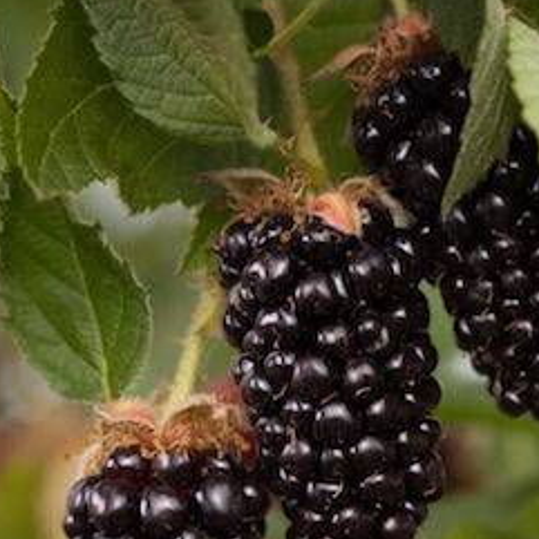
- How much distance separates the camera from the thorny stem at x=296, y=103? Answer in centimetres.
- about 29.5 cm
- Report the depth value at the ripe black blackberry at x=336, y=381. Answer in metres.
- about 0.277 m
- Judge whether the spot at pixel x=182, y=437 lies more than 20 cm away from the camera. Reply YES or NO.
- YES
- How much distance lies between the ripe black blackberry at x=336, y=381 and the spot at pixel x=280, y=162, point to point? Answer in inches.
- about 1.3 in
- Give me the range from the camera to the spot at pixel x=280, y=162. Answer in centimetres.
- about 30.2 cm
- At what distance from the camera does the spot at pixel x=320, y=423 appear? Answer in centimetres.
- about 27.7 cm
